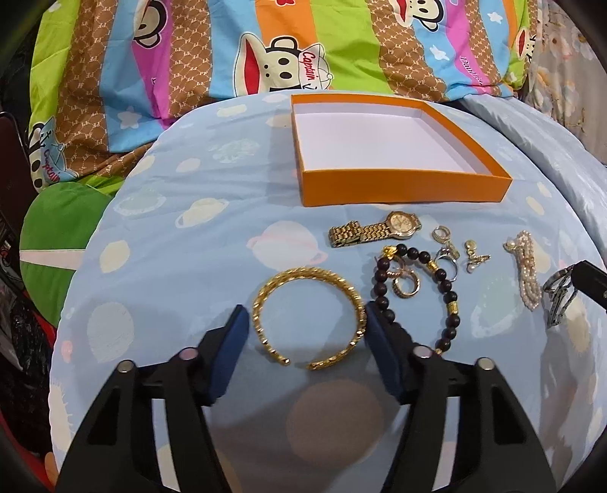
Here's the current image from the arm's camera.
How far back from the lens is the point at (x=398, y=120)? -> 28.5 cm, roughly.
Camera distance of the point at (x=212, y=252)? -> It's 15.0 cm away.
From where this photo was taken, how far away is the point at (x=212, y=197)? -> Close to 18.6 cm.
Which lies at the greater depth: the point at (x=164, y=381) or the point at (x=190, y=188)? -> Looks like the point at (x=190, y=188).
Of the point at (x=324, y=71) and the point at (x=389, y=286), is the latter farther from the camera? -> No.
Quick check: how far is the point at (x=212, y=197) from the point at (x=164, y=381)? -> ~15.8 cm
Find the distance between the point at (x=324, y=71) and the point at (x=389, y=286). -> About 50.5 cm, straight-line.
